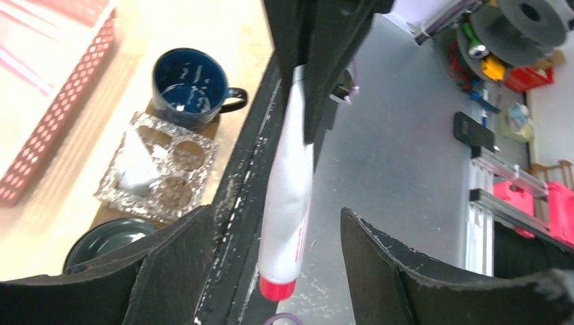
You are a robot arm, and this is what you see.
- How far forward of the tool tip is the dark blue mug near column 192, row 91, along the tool axis in millimetres? Roughly is fine.
= 282
- Horizontal alignment with the dark blue mug near column 192, row 91 requires moving which way, left or right?
= left
